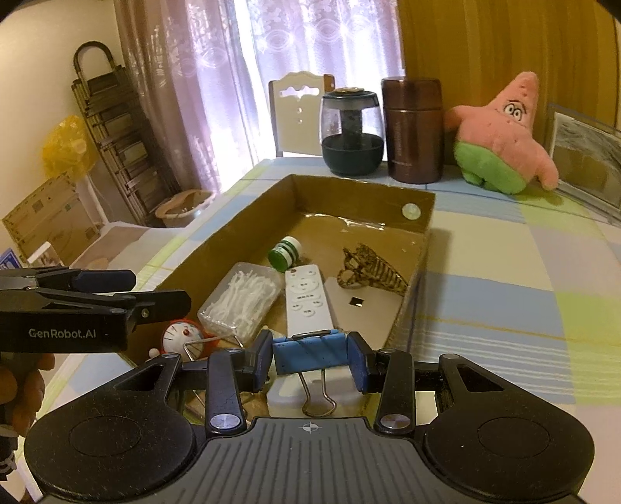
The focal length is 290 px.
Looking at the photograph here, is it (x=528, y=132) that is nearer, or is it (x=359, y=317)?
(x=359, y=317)

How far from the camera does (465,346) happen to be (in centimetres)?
23.3

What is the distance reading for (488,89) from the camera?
0.40 metres

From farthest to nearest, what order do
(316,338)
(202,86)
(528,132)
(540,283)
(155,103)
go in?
(155,103)
(202,86)
(528,132)
(540,283)
(316,338)

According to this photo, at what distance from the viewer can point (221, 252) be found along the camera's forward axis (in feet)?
1.06

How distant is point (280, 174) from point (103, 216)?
1582 millimetres

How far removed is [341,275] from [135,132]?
7.111 ft

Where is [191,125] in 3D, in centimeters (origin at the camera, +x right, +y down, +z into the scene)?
(-75.8, -91.9, 159.5)

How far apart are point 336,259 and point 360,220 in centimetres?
9.0

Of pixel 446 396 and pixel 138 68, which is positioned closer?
pixel 446 396

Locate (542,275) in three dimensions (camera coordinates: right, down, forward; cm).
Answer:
(28.6, 1.0, 27.3)

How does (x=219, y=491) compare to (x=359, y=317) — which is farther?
(x=359, y=317)

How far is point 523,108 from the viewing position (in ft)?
1.14

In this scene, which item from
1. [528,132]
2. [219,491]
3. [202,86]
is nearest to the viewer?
[219,491]

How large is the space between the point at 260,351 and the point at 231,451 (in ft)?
0.21

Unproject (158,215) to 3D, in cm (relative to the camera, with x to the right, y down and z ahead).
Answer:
(-102.6, -35.5, 176.5)

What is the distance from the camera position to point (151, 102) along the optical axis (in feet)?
5.25

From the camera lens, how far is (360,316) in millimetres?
271

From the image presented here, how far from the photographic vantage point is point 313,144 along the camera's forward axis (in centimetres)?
119.4

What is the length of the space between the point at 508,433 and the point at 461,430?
0.039 feet

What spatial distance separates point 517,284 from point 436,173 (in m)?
0.28

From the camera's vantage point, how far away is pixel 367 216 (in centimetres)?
40.0

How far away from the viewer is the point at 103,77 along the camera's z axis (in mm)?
1321
